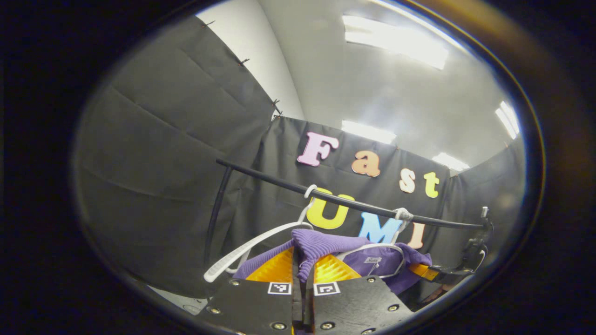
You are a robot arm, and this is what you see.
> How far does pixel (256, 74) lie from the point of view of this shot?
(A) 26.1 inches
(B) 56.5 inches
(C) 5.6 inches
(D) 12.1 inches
B
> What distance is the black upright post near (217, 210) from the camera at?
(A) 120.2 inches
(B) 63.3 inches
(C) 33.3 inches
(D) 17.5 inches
D
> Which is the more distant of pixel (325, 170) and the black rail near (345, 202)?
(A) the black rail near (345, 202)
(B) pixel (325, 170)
B
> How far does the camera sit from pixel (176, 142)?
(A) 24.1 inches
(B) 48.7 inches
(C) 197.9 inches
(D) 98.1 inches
A
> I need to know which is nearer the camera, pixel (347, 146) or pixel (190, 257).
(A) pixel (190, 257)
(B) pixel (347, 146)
A
